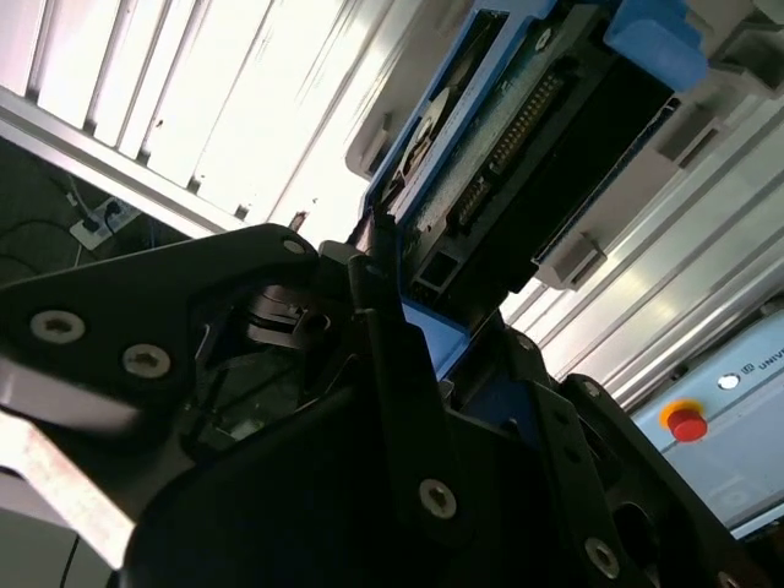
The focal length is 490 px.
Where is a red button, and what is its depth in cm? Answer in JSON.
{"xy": [687, 425], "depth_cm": 41.6}
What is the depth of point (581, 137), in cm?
10.6
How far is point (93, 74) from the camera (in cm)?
33.0
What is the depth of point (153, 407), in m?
0.063
